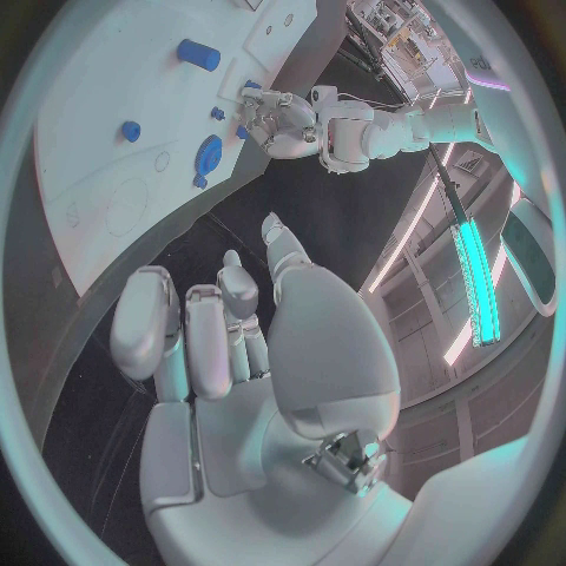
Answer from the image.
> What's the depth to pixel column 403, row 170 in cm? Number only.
95
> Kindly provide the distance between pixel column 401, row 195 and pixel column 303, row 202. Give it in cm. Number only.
90
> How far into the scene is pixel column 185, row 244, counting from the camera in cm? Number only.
67
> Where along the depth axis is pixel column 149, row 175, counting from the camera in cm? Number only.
13
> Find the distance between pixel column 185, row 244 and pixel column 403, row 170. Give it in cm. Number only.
164
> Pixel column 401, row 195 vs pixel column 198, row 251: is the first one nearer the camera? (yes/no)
no
